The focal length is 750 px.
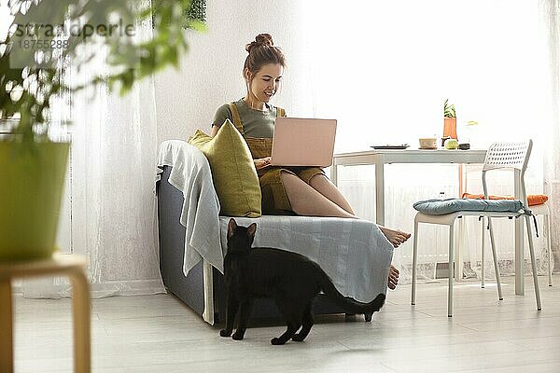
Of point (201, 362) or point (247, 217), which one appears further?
point (247, 217)

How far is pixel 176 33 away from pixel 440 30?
378 cm

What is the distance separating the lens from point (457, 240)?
4.32 m

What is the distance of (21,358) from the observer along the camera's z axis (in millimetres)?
2410

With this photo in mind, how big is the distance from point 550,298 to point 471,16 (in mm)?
1801

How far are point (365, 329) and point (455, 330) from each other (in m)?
0.34

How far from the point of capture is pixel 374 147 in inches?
142

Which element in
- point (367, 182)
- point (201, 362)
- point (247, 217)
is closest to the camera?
point (201, 362)

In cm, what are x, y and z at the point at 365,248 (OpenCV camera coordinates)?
(35, 25, 303)

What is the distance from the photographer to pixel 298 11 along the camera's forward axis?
412cm

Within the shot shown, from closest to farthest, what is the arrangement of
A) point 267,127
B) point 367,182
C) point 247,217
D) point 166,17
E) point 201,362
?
point 166,17, point 201,362, point 247,217, point 267,127, point 367,182

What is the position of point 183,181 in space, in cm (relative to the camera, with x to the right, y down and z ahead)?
(-40, -2, 310)

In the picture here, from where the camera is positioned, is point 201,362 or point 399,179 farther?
point 399,179

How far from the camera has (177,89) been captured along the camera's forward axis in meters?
3.98

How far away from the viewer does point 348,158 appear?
12.2ft

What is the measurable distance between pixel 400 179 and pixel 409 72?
63cm

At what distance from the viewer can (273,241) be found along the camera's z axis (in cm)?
287

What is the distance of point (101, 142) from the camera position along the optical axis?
3758 millimetres

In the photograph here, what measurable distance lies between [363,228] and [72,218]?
1.55 meters

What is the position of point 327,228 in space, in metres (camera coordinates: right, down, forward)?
(0.19, 0.17, 2.97)

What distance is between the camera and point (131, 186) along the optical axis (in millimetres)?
3807

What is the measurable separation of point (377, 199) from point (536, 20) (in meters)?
1.93

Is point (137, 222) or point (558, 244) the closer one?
point (137, 222)
